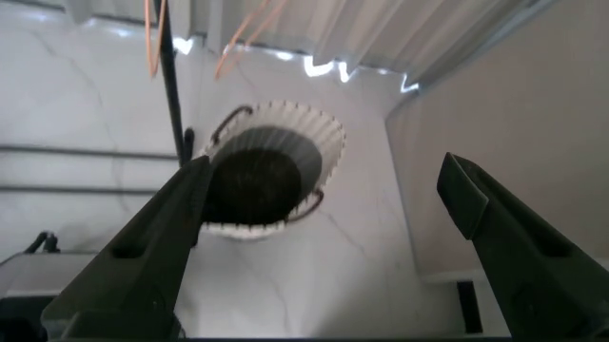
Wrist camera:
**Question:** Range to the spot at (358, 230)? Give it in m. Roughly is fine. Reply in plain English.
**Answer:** Roughly 1.3m.

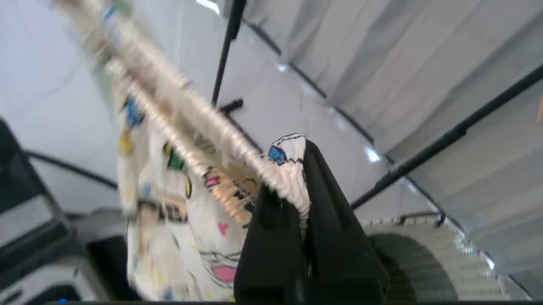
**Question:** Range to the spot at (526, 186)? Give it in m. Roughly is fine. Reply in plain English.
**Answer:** Roughly 1.1m.

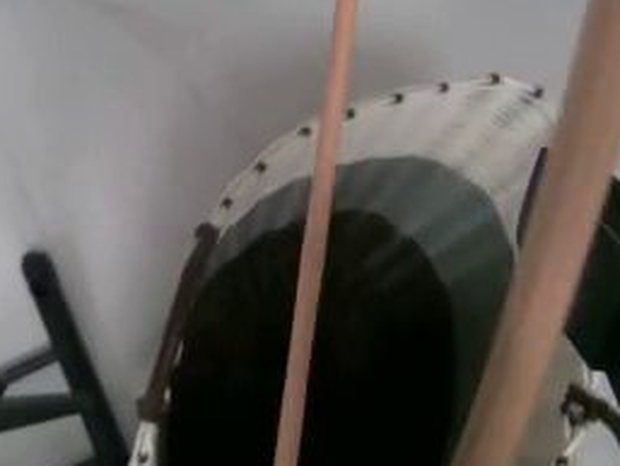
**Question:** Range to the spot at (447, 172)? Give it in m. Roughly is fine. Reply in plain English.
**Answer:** Roughly 0.8m.

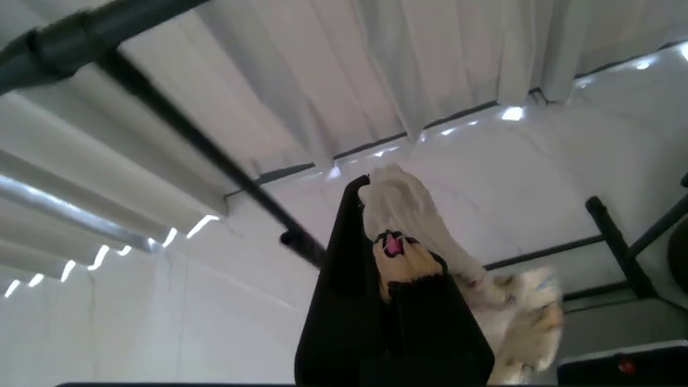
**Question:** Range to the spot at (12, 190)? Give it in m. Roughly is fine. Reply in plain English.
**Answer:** Roughly 1.2m.

